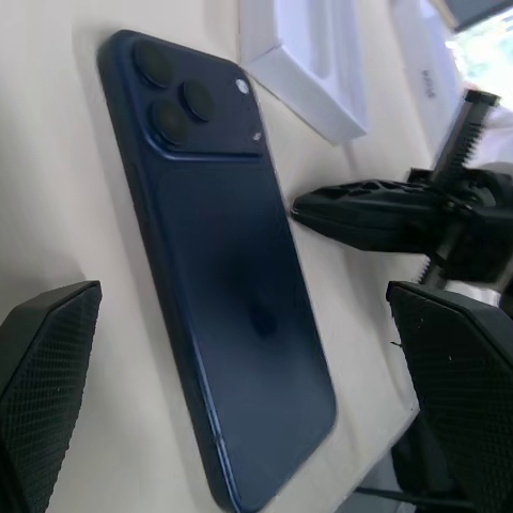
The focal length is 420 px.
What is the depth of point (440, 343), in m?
0.080
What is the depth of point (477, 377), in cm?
6.9
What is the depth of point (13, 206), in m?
0.096
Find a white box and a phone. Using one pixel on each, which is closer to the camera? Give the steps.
White box: pixel (306, 37), depth ≈ 21.9 cm
Phone: pixel (182, 104), depth ≈ 13.5 cm
Depths: 13.5 < 21.9
Answer: phone
